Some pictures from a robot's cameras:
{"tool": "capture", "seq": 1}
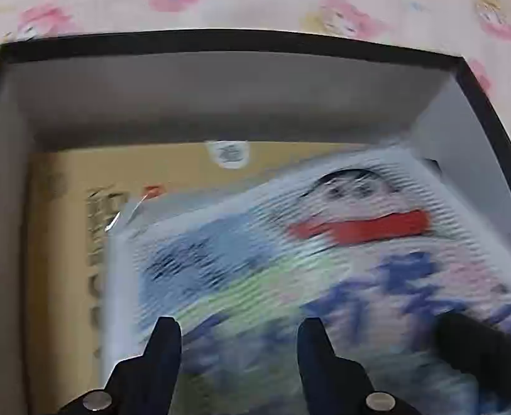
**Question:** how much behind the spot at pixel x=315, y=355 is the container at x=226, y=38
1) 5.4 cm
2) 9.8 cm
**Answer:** 2

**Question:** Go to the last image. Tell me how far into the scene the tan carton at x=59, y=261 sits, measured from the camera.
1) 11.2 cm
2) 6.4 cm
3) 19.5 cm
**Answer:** 3

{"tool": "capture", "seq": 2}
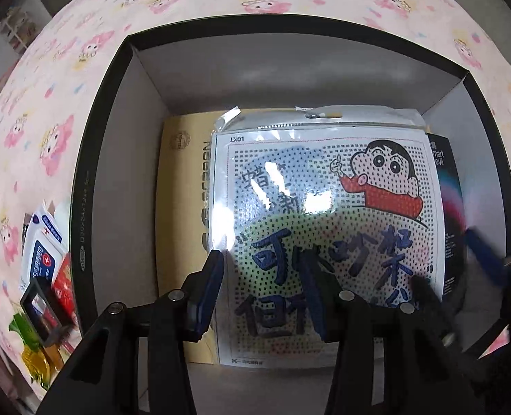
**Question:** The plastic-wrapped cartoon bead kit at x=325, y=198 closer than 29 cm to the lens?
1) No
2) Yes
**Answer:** 2

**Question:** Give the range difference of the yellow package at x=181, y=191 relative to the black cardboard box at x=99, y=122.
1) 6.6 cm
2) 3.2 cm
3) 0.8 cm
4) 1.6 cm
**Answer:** 1

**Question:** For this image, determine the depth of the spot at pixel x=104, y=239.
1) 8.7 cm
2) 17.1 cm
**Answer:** 1

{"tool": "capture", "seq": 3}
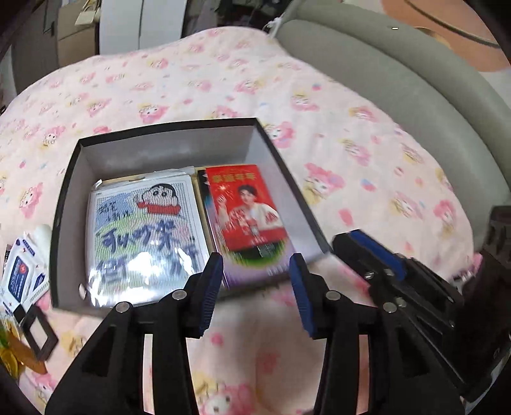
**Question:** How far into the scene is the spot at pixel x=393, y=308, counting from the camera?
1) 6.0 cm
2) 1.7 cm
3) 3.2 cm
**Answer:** 1

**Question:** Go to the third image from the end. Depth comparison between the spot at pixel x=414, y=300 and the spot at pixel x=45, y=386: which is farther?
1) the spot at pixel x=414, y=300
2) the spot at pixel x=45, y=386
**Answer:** 2

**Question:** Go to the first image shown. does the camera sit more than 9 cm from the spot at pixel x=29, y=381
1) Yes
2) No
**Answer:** 1

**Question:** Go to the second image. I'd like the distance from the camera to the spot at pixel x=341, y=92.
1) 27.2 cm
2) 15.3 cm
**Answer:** 2

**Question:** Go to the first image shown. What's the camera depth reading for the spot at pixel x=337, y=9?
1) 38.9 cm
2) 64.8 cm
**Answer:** 1

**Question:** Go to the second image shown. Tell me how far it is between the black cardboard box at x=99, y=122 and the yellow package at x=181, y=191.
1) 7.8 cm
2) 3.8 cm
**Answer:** 1

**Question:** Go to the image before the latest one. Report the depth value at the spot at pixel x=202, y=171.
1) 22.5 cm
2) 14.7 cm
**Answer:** 2

